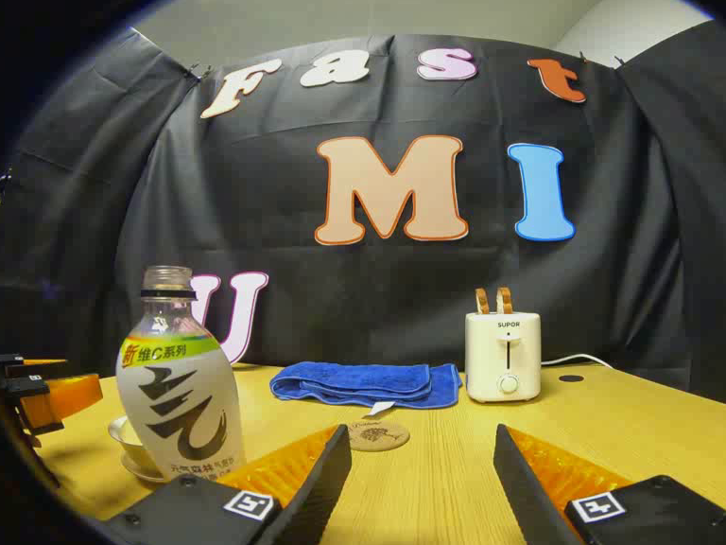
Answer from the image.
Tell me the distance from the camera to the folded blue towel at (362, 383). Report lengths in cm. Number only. 47.5
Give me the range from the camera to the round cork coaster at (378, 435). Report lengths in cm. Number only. 30.4
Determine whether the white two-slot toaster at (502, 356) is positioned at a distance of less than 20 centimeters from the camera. No.
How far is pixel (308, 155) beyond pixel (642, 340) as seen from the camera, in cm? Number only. 29.0
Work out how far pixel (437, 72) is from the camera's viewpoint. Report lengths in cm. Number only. 73.4
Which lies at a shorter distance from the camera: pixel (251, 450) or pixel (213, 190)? pixel (251, 450)
